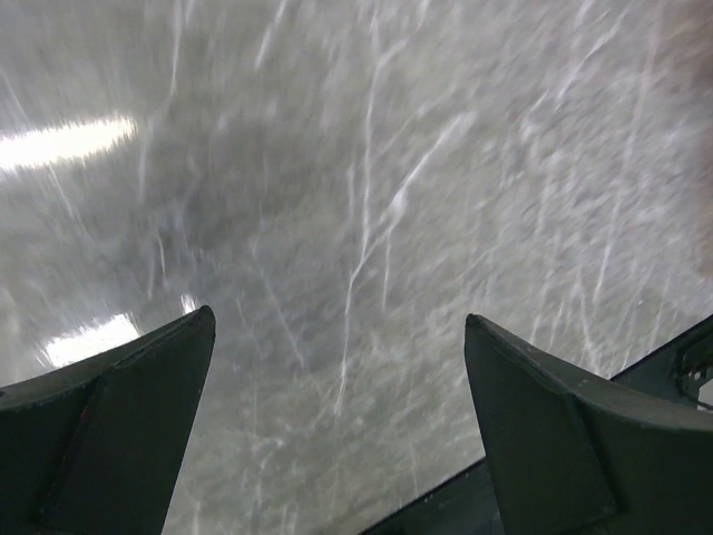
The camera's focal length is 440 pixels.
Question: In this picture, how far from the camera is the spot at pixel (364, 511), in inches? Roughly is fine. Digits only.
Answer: 14

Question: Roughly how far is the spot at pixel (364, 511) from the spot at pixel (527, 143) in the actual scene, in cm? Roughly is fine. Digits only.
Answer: 34

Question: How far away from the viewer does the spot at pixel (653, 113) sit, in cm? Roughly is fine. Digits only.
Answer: 43

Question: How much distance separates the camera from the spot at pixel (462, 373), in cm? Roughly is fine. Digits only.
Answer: 38

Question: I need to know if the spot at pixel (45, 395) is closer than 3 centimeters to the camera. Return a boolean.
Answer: False

